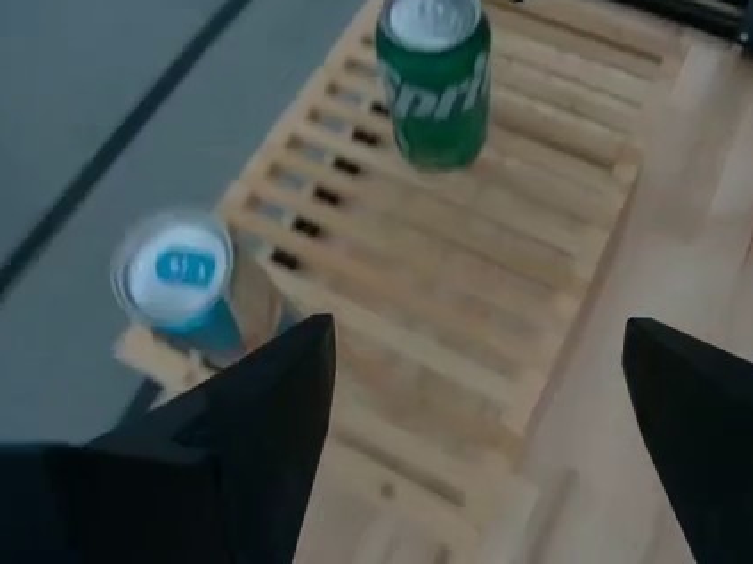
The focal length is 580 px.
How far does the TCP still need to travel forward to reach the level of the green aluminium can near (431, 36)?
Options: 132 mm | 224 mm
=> 224 mm
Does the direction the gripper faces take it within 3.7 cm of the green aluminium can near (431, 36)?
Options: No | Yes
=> No
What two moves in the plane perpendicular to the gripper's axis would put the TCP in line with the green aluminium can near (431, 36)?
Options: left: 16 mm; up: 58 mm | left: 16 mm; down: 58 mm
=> left: 16 mm; up: 58 mm
